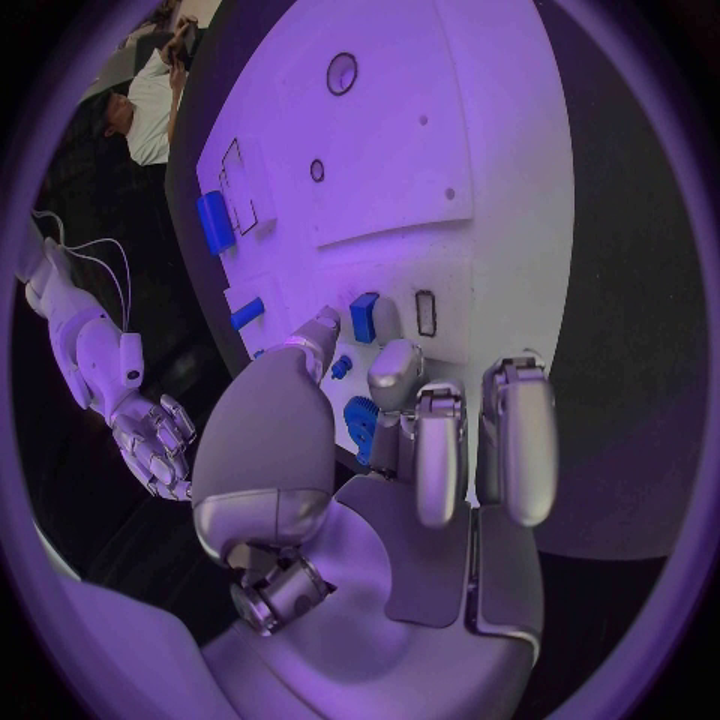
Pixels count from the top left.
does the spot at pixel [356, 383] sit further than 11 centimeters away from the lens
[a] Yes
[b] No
[a]

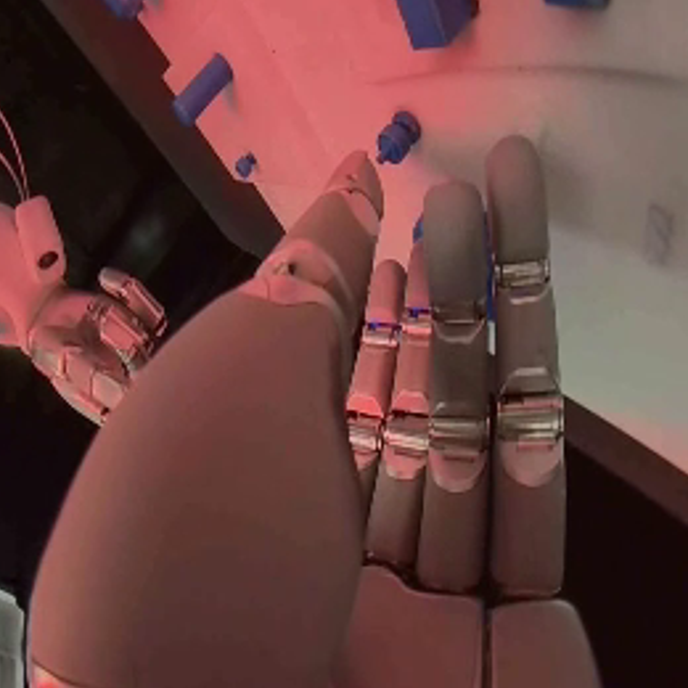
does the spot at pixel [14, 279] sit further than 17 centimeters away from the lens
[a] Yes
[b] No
[a]

